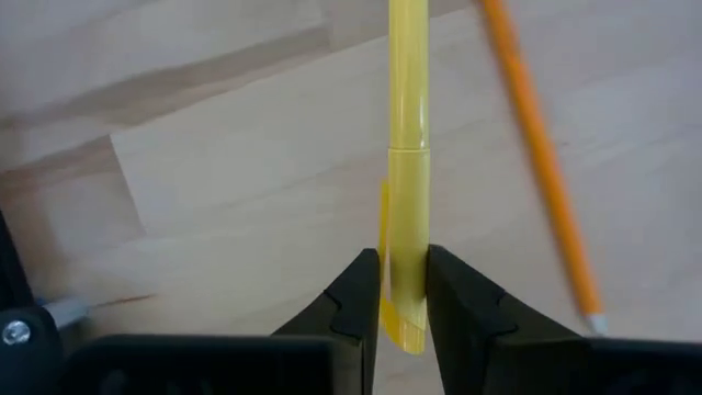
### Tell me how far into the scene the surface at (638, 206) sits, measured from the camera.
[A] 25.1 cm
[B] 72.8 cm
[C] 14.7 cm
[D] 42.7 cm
[C] 14.7 cm

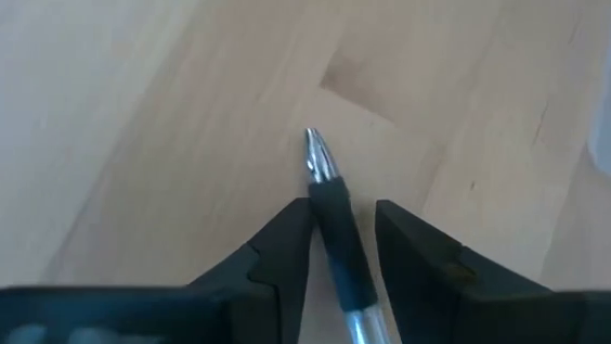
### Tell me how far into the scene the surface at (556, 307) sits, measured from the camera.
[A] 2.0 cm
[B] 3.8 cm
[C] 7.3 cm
[B] 3.8 cm

